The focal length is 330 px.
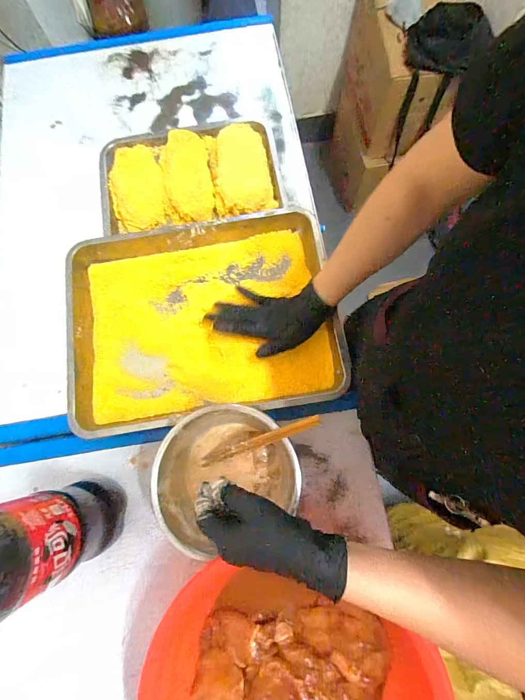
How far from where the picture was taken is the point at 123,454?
0.547m

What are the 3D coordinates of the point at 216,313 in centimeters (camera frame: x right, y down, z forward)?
(-7.6, -6.1, 53.9)

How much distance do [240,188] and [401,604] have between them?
2.123 ft

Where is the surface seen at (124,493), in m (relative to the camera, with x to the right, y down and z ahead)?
(-0.222, 0.231, 0.528)

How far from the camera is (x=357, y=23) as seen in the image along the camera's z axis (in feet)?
3.941

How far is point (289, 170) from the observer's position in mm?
659

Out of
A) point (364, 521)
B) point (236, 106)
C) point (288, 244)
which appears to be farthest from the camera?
point (236, 106)

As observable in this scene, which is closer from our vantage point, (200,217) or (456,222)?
(456,222)

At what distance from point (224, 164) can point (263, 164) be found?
0.262 ft

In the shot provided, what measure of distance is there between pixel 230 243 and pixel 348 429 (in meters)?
0.397

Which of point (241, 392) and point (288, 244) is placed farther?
point (288, 244)

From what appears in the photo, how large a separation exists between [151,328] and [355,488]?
0.438 meters

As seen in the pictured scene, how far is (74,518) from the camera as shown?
14.79 inches

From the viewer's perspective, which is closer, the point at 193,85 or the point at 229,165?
the point at 229,165

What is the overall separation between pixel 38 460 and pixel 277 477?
398 millimetres

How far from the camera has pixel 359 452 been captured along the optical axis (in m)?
0.529

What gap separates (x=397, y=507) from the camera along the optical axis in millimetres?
478

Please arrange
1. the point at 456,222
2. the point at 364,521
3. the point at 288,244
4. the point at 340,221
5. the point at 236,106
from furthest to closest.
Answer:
the point at 340,221 > the point at 236,106 > the point at 288,244 > the point at 364,521 > the point at 456,222

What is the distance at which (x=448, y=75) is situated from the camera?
1040 mm

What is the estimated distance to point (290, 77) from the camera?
149.3 cm

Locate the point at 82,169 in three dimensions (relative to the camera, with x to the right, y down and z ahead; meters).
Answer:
(-0.499, -0.501, 0.914)

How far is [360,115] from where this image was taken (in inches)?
53.37

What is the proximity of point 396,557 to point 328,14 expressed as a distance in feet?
5.920
